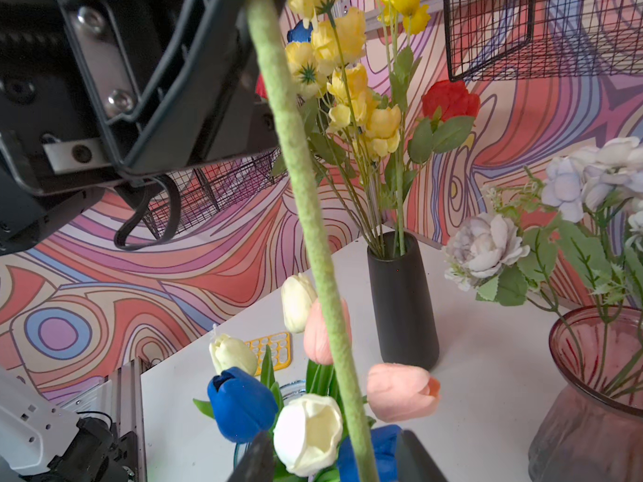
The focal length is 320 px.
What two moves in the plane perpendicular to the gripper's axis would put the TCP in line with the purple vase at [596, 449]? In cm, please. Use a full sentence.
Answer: Move the gripper 22.8 cm to the right and 16.6 cm down.
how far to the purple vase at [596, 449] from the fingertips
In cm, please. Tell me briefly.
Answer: I'd put it at 30.6 cm.
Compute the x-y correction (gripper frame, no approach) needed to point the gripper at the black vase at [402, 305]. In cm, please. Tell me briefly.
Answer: Move 9.6 cm to the right and 15.7 cm down.
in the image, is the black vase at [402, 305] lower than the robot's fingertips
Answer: No.
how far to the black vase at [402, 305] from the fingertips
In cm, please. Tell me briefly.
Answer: I'd put it at 36.7 cm.
